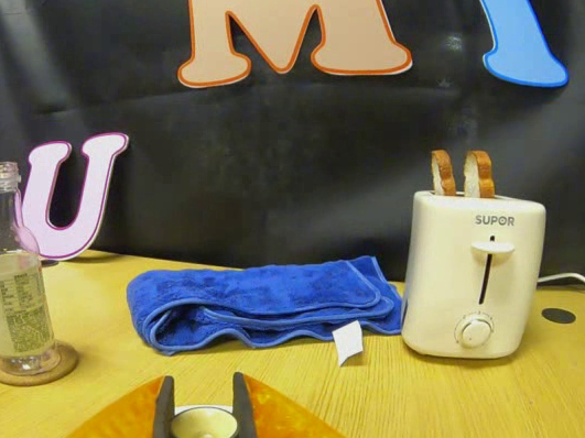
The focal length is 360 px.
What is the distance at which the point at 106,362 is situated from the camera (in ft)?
0.926

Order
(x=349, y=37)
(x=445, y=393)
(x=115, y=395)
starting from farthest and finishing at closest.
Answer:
(x=349, y=37) → (x=445, y=393) → (x=115, y=395)

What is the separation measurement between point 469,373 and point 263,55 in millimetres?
566

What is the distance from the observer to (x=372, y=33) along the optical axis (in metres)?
0.487

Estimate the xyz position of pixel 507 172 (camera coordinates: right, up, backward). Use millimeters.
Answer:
(368, 88, -513)

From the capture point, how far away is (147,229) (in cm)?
67.8

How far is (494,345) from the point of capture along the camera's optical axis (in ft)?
0.999

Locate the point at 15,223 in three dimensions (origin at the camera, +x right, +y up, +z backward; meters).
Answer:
(-0.231, -0.004, -0.232)

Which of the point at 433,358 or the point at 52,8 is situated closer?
the point at 433,358

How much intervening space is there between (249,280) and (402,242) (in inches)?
10.72

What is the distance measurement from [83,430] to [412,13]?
65.8 centimetres

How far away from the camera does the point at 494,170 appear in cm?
52.2

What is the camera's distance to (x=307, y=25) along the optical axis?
49.4 cm

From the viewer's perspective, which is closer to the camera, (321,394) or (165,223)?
(321,394)

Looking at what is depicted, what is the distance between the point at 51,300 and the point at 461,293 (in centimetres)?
52.6

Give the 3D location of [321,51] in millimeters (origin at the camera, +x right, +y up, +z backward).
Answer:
(60, 300, -506)

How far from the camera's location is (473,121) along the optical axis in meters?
0.511

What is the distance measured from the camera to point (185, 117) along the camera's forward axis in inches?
23.45

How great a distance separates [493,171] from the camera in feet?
1.715

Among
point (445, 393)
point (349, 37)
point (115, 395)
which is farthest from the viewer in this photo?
point (349, 37)

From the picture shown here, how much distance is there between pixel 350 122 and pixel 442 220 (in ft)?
0.956

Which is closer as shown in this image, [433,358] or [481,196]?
[433,358]

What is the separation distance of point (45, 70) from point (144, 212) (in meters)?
0.493
